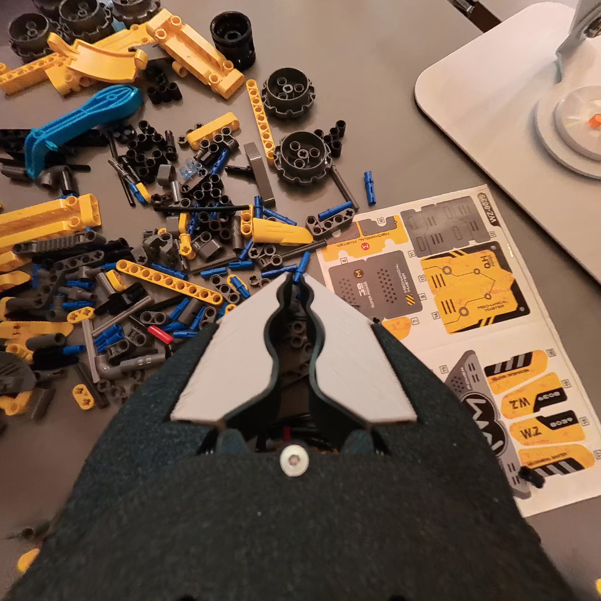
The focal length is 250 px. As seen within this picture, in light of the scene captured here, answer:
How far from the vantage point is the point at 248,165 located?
0.183 metres

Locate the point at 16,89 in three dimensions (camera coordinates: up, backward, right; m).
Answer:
(0.163, -0.195, -0.220)

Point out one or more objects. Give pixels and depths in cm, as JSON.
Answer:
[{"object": "blue pin", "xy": [301, 266], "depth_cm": 15.9}, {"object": "sticker sheet", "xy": [455, 292], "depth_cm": 16.1}]

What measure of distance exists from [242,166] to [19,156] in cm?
15.7

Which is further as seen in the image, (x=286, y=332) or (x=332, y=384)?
(x=286, y=332)

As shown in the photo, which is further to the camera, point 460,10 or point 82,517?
point 460,10

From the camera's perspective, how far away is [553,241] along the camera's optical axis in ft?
0.553

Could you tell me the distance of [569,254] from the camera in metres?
0.164

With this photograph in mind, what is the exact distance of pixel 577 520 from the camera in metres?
0.133

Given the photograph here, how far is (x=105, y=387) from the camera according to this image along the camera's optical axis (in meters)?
0.147

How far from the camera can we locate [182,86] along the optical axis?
0.198 m

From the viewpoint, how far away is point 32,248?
159 millimetres

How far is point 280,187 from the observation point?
0.178m

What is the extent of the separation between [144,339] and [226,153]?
13.7cm

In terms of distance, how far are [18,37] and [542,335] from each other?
0.431m

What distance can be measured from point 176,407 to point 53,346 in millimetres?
139

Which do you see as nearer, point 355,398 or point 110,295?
point 355,398

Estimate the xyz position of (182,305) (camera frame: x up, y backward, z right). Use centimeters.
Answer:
(-0.3, -15.4, -7.2)
